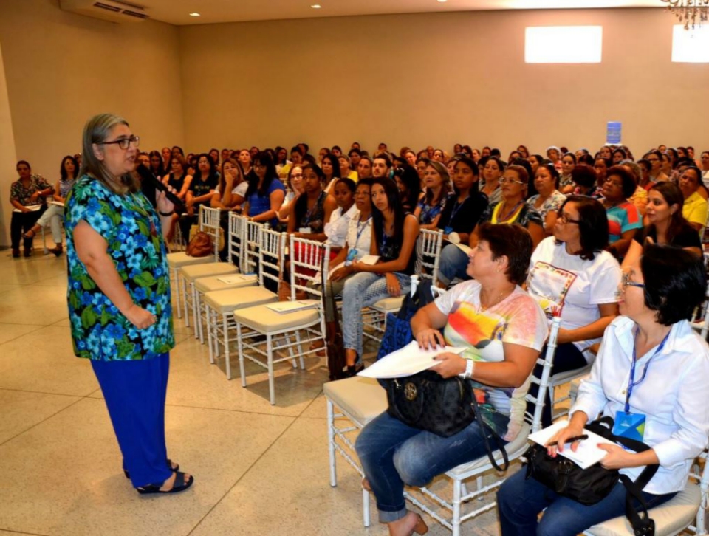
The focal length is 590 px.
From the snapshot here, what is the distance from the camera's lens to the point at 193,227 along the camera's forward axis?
742 centimetres

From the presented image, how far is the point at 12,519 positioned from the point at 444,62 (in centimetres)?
1165

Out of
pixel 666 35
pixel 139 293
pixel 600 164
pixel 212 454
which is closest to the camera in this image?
pixel 139 293

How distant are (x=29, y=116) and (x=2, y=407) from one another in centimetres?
824

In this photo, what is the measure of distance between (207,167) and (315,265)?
4.63 metres

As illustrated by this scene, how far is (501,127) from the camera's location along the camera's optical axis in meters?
12.3

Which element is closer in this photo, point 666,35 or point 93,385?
point 93,385

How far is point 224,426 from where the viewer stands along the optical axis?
321 cm

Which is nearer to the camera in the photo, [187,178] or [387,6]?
[187,178]

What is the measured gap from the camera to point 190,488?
265 cm

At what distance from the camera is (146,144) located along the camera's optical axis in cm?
1309

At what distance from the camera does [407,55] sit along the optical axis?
12.4 metres

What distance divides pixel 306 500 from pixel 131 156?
1607 mm

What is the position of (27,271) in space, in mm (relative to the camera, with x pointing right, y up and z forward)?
(-3894, -40, 7035)

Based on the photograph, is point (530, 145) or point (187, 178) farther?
point (530, 145)

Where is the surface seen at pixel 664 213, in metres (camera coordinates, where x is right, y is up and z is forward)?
(1.76, 0.31, 3.36)

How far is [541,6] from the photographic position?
450 inches

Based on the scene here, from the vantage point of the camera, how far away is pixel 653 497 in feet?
5.49

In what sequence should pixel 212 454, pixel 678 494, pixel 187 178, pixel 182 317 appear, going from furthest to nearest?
1. pixel 187 178
2. pixel 182 317
3. pixel 212 454
4. pixel 678 494

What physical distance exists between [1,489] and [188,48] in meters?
12.9

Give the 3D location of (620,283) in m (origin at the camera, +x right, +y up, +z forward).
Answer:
(0.79, -0.05, 1.76)

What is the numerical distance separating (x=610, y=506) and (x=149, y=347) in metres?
1.75

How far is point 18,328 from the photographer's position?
4.93 meters
